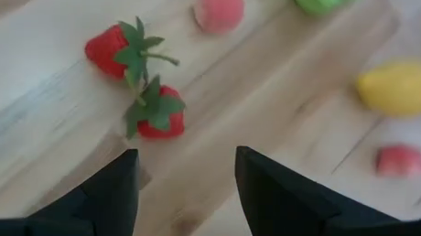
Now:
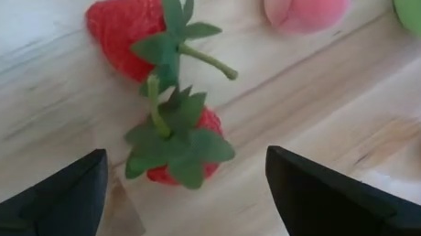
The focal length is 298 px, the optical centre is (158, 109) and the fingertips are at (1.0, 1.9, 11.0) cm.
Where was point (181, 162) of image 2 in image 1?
[156, 117]
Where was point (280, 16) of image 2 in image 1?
[205, 23]
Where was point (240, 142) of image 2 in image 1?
[203, 110]
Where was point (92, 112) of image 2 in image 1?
[101, 106]
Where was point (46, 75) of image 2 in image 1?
[68, 90]
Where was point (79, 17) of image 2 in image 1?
[81, 52]
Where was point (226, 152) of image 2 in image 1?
[181, 106]
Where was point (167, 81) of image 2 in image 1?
[137, 74]
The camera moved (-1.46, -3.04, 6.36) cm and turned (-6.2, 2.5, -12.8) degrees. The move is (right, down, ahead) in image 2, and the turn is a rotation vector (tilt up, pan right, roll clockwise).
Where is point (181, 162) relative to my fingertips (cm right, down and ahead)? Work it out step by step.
In image 1: (156, 117)
Lens distortion: small
Without the rotation = (156, 117) rotated by (6.2, -2.5, 12.8) degrees = (145, 83)
Parallax in y = 83 − 162 = -79 px
Pixels from centre = 83 − 109 = -26 px
Depth = (focal length × move down − pixels from centre × move ahead) / parallax = (298 × (-3.04) − (-26) × 6.36) / (-79) = (-905.92 − (-165.36)) / (-79) = -740.56 / (-79) = 9.4 cm
Right of the camera = (x − centre x) × depth / focal length = (181 − 158) × 9.4 / 298 = 0.7 cm
Down from the camera = (y − centre y) × depth / focal length = (162 − 109) × 9.4 / 298 = 1.7 cm
From the fingertips = (right, down, depth) − fingertips = (0.7, 1.7, 9.4) − (1.0, 1.9, 11.0) = (-0.3, -0.2, -1.6) cm
Would the fingertips close on that exact spot? yes
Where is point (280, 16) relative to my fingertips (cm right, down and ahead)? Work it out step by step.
In image 1: (205, 23)
Lens distortion: small
Without the rotation = (205, 23) rotated by (6.2, -2.5, 12.8) degrees = (215, 0)
Parallax in x = 215 − 280 = -65 px
Pixels from centre = 215 − 158 = 57 px
Depth = (focal length × move right − pixels from centre × move ahead) / parallax = (298 × (-1.46) − 57 × 6.36) / (-65) = (-435.08 − 362.52) / (-65) = -797.6 / (-65) = 12.3 cm
Right of the camera = (x − centre x) × depth / focal length = (280 − 158) × 12.3 / 298 = 5.0 cm
Down from the camera = (y − centre y) × depth / focal length = (16 − 109) × 12.3 / 298 = -3.8 cm
From the fingertips = (right, down, depth) − fingertips = (5.0, -3.8, 12.3) − (1.0, 1.9, 11.0) = (4.0, -5.7, 1.3) cm
Would the fingertips close on that exact spot? no
